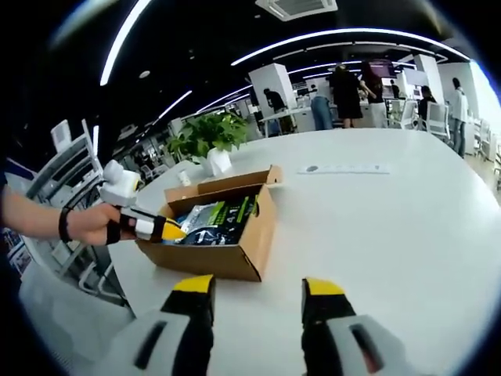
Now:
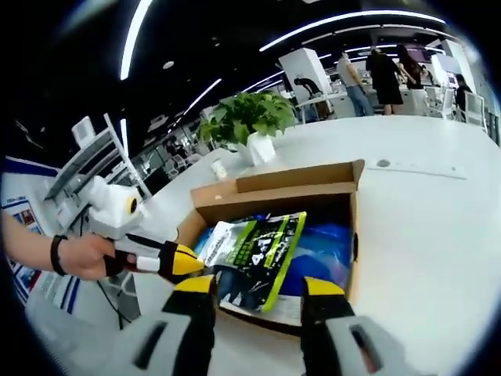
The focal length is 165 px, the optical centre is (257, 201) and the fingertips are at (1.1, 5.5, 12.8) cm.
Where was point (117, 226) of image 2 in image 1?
[126, 197]
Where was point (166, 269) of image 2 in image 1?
[157, 233]
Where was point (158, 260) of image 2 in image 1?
[153, 224]
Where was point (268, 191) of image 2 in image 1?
[217, 191]
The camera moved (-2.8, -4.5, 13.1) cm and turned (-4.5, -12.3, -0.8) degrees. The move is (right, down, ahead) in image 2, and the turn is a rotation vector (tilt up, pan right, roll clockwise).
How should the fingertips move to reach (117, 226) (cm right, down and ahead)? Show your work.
In image 1: (126, 197)
Lens distortion: too large to triangulate
Depth by eye ≈ 14.8 cm
Right of the camera ≈ -17.2 cm
Down from the camera ≈ 3.1 cm
Offset = (right, down, depth) - fingertips = (-17.2, 3.1, 14.8) - (1.1, 5.5, 12.8) = (-18.3, -2.4, 2.0) cm
Would the fingertips close on that exact spot? no
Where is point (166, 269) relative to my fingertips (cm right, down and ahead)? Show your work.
In image 1: (157, 233)
Lens distortion: too large to triangulate
Depth by eye ≈ 18.0 cm
Right of the camera ≈ -11.9 cm
Down from the camera ≈ 8.9 cm
Offset = (right, down, depth) - fingertips = (-11.9, 8.9, 18.0) - (1.1, 5.5, 12.8) = (-13.0, 3.4, 5.2) cm
Would the fingertips close on that exact spot? no
